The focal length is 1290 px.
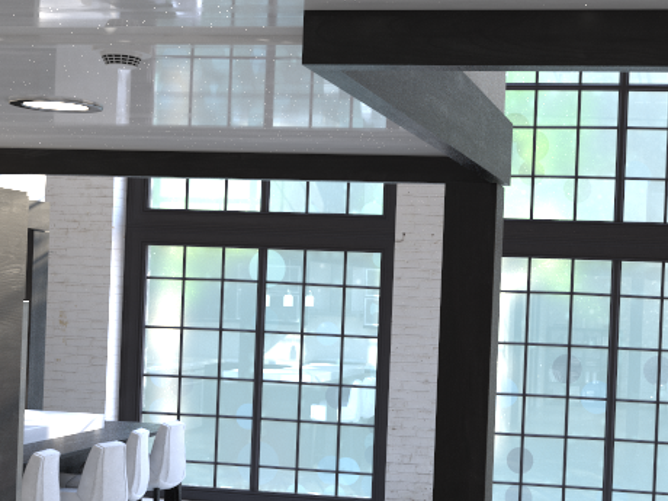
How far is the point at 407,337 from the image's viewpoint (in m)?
10.5

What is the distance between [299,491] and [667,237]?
12.3 feet

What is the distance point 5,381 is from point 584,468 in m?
6.46

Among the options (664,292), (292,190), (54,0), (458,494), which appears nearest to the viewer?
(54,0)

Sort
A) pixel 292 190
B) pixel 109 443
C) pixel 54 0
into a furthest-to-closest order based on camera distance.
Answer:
pixel 292 190, pixel 109 443, pixel 54 0

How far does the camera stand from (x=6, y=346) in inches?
194

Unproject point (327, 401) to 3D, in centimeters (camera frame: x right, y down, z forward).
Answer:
(-5, 129, 1095)

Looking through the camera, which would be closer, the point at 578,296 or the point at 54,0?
the point at 54,0

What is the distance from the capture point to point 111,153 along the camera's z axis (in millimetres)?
4276

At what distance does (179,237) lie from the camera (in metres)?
11.3

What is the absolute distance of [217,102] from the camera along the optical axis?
3.06 metres

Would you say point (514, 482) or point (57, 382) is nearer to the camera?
point (514, 482)

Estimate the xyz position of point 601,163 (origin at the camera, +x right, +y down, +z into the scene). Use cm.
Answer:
(219, -71, 1041)

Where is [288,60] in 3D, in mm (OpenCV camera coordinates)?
(-84, -357, 2455)

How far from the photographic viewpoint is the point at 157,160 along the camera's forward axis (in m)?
4.23

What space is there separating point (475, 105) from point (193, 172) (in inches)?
48.1

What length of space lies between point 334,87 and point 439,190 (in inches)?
304

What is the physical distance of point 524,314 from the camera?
34.5ft

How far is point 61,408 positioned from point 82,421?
9.27ft

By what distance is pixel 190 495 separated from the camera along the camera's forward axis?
36.7 ft

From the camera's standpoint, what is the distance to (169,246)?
37.4 feet

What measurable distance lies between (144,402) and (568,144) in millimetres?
4296
